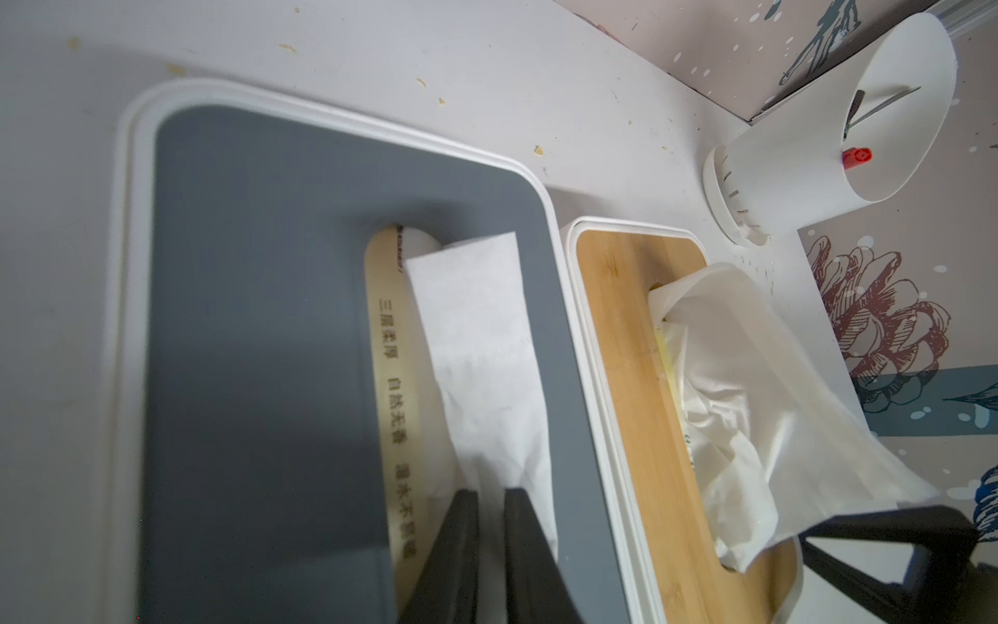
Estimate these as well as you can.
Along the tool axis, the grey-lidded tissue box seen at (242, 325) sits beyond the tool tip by 1.5 centimetres.
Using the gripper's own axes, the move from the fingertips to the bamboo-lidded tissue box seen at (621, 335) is 5.5 centimetres right, 0.9 centimetres up and 6.7 centimetres forward.
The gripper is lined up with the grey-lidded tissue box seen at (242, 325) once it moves 6.3 centimetres left and 4.4 centimetres up.
